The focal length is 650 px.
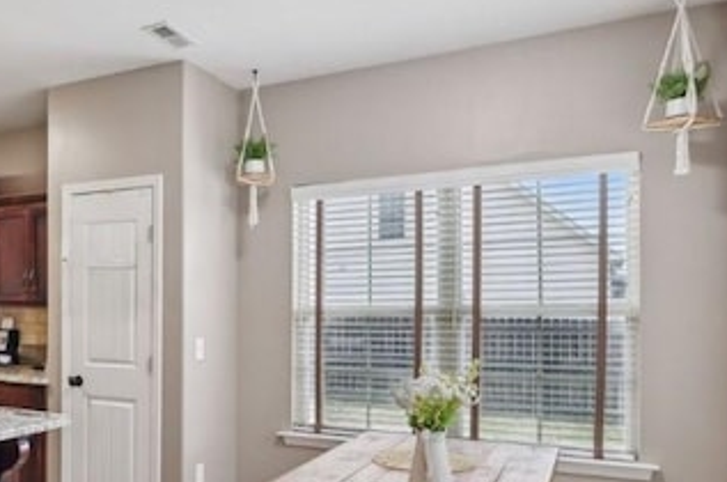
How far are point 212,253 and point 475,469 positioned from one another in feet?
6.85

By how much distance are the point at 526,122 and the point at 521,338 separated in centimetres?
109

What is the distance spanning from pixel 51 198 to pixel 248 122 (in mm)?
1316

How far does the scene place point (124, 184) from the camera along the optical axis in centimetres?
365

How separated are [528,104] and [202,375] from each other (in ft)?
7.34

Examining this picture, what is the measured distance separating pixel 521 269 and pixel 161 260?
75.4 inches

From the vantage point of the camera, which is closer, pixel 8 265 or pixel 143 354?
pixel 143 354

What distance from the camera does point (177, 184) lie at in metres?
3.56

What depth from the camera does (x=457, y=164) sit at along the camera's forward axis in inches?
144

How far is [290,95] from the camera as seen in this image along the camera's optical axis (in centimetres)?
407

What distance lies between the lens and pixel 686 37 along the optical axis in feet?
10.3

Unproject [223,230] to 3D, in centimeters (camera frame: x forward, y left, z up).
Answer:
(393, 87, 6)

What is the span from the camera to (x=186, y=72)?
12.0 feet

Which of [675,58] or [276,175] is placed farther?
[276,175]

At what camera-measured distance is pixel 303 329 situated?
3881 millimetres

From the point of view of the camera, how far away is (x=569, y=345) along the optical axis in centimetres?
344

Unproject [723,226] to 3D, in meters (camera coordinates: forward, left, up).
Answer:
(3.27, -1.55, 0.04)

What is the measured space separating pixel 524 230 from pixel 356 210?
911 mm

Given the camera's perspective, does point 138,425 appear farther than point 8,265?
No

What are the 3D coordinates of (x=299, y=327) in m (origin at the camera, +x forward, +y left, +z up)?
(3.89, 0.40, -0.52)

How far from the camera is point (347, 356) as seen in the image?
3.80 m
